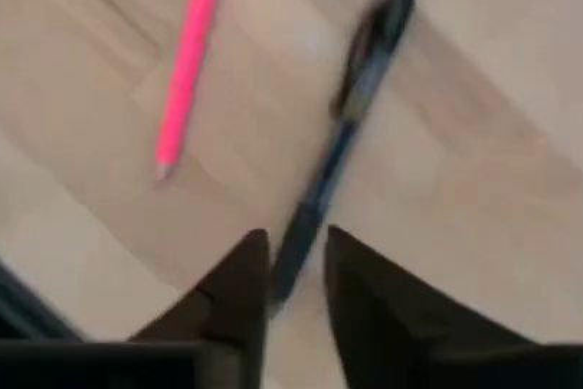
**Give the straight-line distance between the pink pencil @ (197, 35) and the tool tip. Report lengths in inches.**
3.4 inches

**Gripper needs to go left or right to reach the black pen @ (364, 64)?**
right

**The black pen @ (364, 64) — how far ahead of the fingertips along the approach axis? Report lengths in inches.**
2.5 inches

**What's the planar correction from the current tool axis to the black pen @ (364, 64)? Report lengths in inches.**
right 1.1 inches, up 1.3 inches

